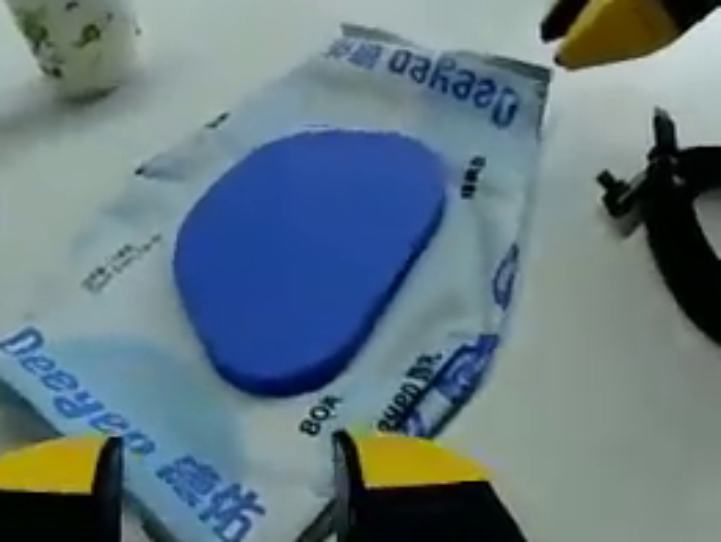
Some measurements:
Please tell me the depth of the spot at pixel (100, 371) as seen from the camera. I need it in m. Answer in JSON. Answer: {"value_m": 0.154}
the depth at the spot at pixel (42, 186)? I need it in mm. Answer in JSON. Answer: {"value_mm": 215}
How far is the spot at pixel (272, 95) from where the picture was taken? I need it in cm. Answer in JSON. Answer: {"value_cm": 23.5}
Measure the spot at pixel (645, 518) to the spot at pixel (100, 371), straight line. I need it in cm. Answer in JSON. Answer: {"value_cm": 16.4}
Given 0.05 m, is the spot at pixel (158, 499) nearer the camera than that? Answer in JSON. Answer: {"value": false}
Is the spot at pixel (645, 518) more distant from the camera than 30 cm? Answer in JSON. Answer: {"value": false}
